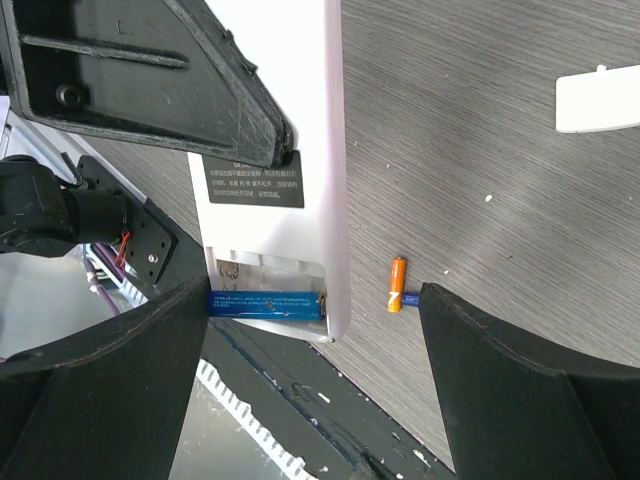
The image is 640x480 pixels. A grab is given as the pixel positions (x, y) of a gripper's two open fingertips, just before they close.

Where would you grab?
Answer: [[387, 333], [407, 232]]

